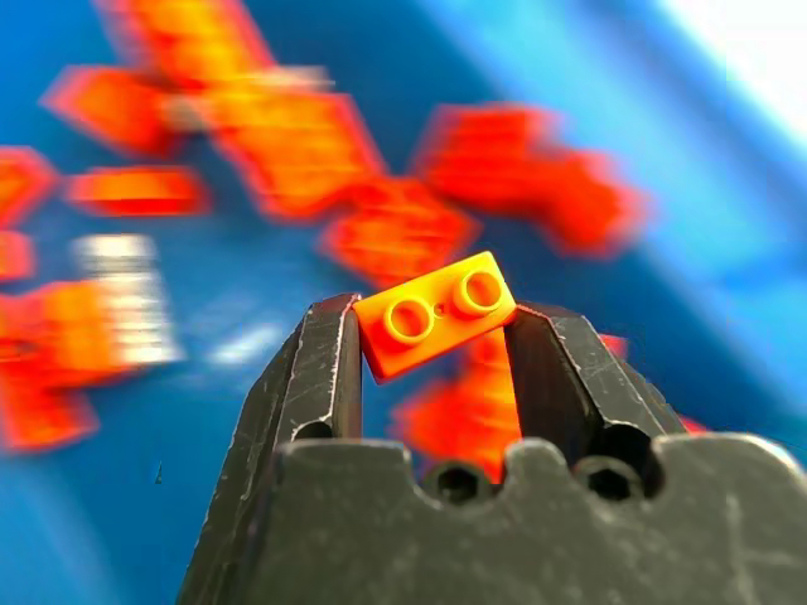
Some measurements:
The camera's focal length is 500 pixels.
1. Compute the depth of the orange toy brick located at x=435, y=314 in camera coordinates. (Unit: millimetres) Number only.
100
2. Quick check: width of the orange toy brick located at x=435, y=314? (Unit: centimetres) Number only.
1.6
